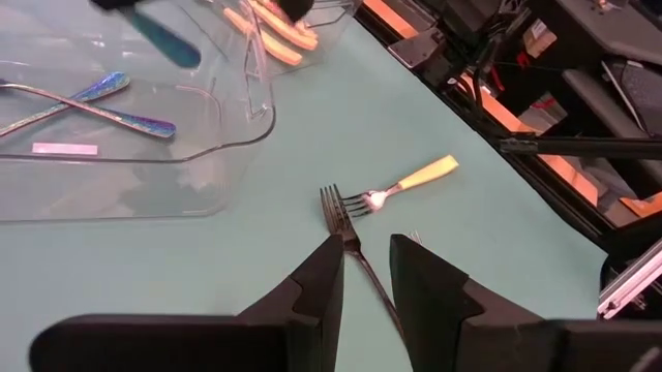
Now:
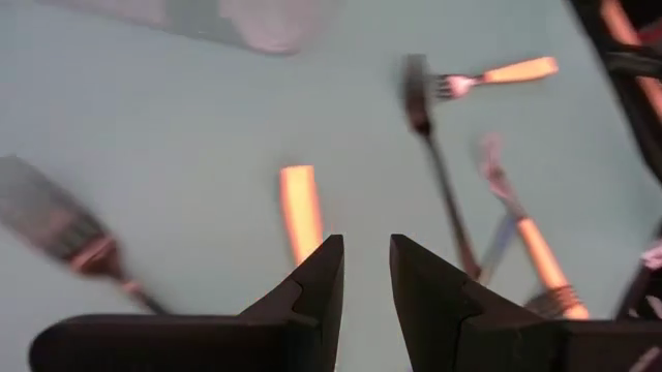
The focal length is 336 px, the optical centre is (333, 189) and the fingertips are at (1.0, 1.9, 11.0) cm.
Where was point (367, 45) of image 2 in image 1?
[286, 187]
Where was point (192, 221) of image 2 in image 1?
out of view
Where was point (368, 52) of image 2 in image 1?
[288, 192]
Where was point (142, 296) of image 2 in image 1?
out of view
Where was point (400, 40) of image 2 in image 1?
[315, 175]
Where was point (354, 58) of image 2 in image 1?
[276, 201]
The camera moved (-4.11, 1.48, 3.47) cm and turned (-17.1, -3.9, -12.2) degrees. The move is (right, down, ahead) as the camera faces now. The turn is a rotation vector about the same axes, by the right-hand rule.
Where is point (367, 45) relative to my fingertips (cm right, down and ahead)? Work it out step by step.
Same point in image 1: (286, 187)
Lens distortion: small
Corrected for the turn = (286, 187) rotated by (17.1, 3.9, 12.2) degrees = (320, 76)
Parallax in x = 320 - 367 = -47 px
Pixels from centre = 320 - 333 = -13 px
Depth = (focal length × move right - pixels from centre × move ahead) / parallax = (336 × (-4.11) - (-13) × 3.47) / (-47) = (-1380.96 - (-45.11)) / (-47) = -1335.85 / (-47) = 28.4 cm
Right of the camera = (x - centre x) × depth / focal length = (367 - 333) × 28.4 / 336 = 2.9 cm
Down from the camera = (y - centre y) × depth / focal length = (45 - 189) × 28.4 / 336 = -12.2 cm
From the fingertips = (right, down, depth) - fingertips = (2.9, -12.2, 28.4) - (1.0, 1.9, 11.0) = (1.9, -14.1, 17.4) cm
If I closed now, would that point be between the fingertips? no
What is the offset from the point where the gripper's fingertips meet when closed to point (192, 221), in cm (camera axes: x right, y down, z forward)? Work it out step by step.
Same point in image 1: out of view, so can't triangulate
Estimated depth ≈ 19.3 cm
Right of the camera = (x - centre x) × depth / focal length = (192 - 333) × 19.3 / 336 = -8.1 cm
Down from the camera = (y - centre y) × depth / focal length = (221 - 189) × 19.3 / 336 = 1.8 cm
From the fingertips = (right, down, depth) - fingertips = (-8.1, 1.8, 19.3) - (1.0, 1.9, 11.0) = (-9.1, -0.1, 8.3) cm
If I closed now, would that point be between the fingertips? no
